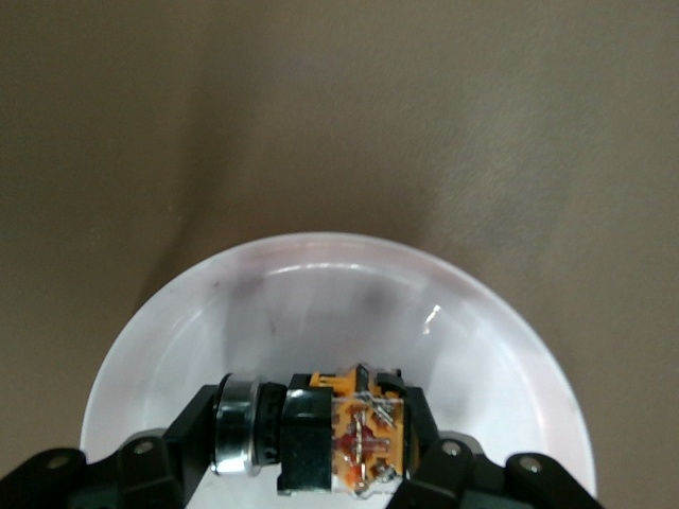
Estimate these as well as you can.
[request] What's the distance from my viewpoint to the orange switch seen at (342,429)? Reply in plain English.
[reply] Approximately 5.3 inches.
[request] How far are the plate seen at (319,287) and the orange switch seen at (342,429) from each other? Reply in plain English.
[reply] Around 2.0 inches.
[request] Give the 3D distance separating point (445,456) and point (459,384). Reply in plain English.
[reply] I get 2.0 inches.
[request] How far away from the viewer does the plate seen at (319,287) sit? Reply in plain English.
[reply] About 6.1 inches.
